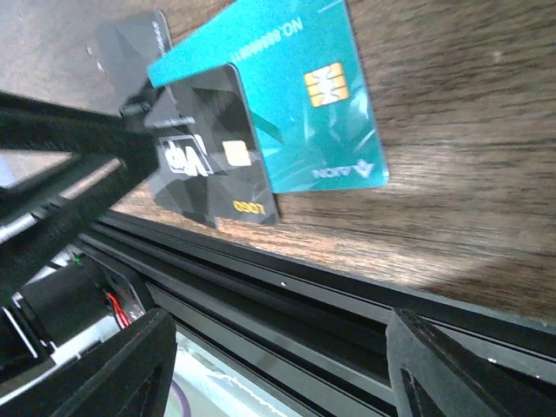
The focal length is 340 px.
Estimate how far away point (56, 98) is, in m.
0.21
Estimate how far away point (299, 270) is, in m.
0.15
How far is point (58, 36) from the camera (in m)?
0.17
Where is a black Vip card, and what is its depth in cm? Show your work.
Pixel: (211, 174)
Endpoints: (180, 80), (219, 217)
Size in the image = sqrt((219 - 180)^2 + (217 - 80)^2) = 142 px
Physical size ≈ 5.5 cm
Depth = focal length * physical size / size in the image = 340 * 5.5 / 142 = 13.2 cm
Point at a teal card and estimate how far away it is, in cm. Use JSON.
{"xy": [290, 48], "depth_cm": 8.3}
